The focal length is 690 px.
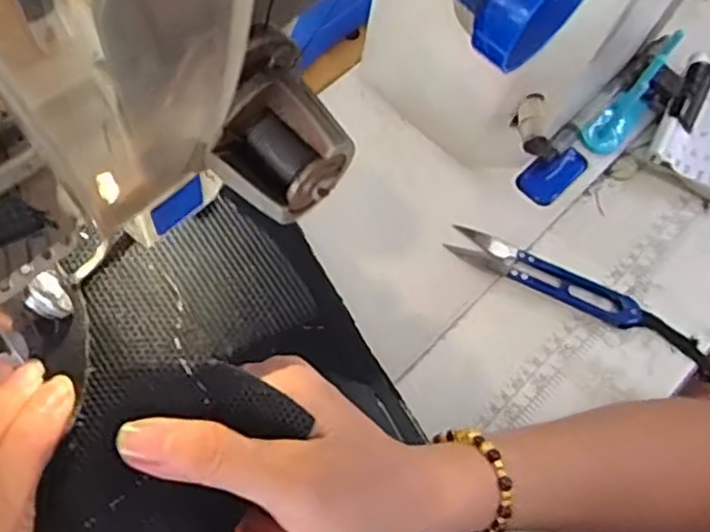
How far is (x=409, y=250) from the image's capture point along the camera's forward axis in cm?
44.4

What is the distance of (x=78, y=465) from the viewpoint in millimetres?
219

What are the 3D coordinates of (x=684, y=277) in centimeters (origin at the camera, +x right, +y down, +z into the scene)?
(20.7, 0.5, 46.5)

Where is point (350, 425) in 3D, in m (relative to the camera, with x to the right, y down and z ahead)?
(-0.003, 0.055, 0.247)

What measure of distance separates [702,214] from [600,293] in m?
0.103

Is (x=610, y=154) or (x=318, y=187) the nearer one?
(x=318, y=187)

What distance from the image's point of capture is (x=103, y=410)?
8.63 inches

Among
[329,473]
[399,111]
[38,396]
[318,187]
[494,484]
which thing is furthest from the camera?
[399,111]

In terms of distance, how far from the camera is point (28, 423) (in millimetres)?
199

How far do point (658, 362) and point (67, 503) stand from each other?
0.344m

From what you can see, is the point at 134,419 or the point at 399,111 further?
the point at 399,111

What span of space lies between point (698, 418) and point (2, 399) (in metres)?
0.321

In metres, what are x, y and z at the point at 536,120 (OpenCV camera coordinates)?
(0.103, -0.085, 0.409)

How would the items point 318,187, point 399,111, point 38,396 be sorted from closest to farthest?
point 318,187 → point 38,396 → point 399,111

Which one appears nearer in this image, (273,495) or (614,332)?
(273,495)

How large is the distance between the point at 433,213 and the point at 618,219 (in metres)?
0.128

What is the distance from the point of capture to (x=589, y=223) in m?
0.488

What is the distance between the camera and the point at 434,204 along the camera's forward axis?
18.40 inches

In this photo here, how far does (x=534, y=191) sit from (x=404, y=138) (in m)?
0.097

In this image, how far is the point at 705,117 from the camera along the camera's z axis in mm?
509

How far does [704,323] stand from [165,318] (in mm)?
352

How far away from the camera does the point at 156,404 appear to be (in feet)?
0.734

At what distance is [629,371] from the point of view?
0.431 meters
